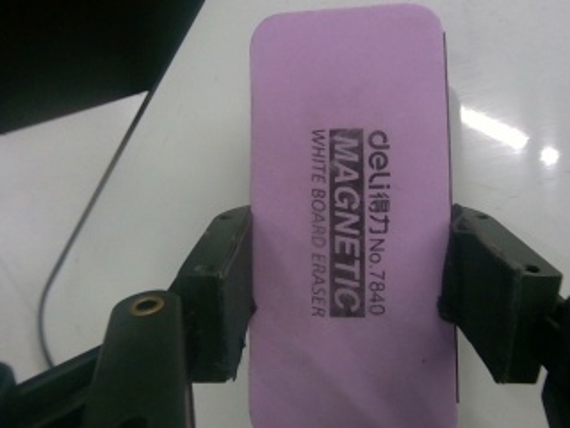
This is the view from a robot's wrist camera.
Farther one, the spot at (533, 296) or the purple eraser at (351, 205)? The purple eraser at (351, 205) is farther.
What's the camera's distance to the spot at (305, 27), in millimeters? That's 91 mm.
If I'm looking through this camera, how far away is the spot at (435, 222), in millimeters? 86 mm, roughly.
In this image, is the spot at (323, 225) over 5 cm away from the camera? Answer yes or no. yes
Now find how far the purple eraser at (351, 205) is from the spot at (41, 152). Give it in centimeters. I get 33.1 cm.
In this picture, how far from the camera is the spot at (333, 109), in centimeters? Looks like 8.9 cm.
